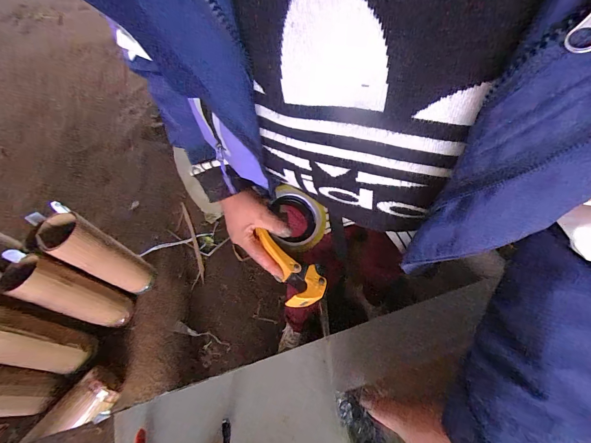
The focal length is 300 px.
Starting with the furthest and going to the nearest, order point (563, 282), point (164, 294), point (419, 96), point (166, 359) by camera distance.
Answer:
point (164, 294) → point (166, 359) → point (563, 282) → point (419, 96)

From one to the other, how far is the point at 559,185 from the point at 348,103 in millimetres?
115

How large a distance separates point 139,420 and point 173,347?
0.76 meters

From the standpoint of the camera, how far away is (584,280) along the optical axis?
0.687 feet

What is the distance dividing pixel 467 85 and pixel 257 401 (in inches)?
17.72

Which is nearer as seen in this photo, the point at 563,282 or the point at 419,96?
the point at 419,96

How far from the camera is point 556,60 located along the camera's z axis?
0.11 meters

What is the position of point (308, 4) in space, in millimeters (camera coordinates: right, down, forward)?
(6, -102, 143)

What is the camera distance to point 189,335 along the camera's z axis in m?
1.15

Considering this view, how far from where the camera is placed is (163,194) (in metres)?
1.70

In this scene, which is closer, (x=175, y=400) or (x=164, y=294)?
(x=175, y=400)

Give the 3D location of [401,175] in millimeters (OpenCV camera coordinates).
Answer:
(73, -32, 210)

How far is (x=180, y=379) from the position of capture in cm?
109.0

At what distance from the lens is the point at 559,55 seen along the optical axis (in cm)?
10.7

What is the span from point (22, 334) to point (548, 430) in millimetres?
1192

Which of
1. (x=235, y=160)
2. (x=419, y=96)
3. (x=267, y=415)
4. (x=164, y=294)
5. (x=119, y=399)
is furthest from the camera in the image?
(x=164, y=294)

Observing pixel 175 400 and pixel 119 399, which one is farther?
pixel 119 399

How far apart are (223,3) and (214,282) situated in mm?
1214

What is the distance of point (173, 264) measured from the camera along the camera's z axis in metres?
1.29

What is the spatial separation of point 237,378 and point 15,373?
2.846 feet

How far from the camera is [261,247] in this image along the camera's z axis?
42.8 centimetres

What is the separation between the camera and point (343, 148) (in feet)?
0.71

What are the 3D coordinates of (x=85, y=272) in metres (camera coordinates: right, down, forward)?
(-0.694, 0.169, 1.000)
